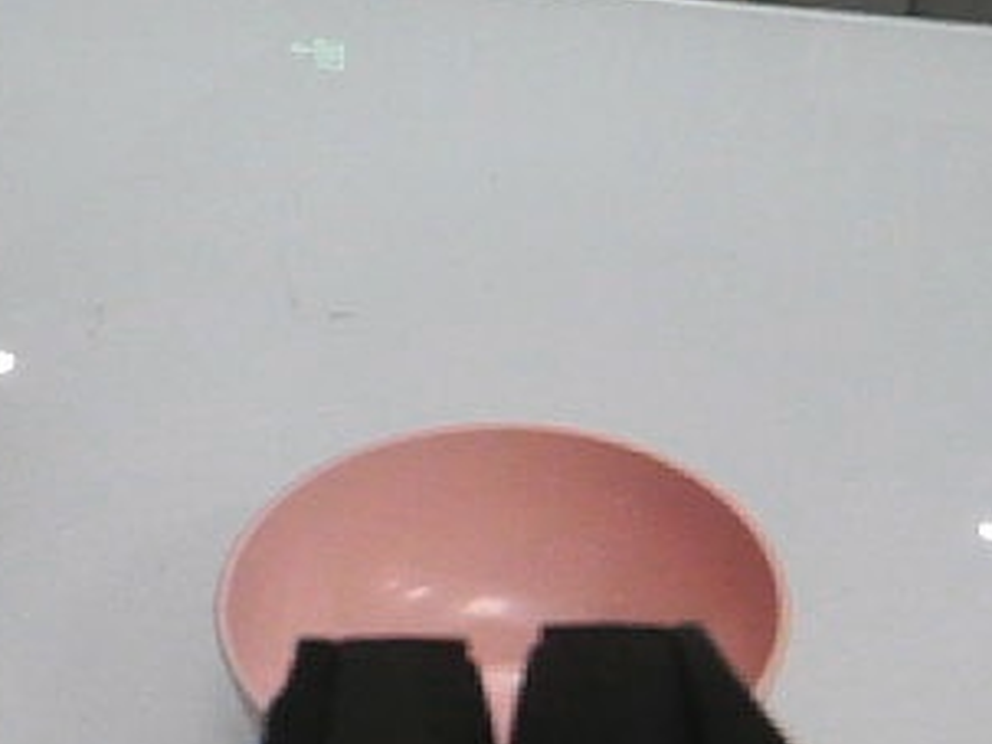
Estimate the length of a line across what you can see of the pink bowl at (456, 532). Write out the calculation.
Real span ≈ 13.1 cm
Edges: (224, 583), (780, 583)
Span in the image = 780 − 224 = 556 px
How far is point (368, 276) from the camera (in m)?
0.632
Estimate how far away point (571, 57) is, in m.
0.838
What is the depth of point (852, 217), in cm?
67.5
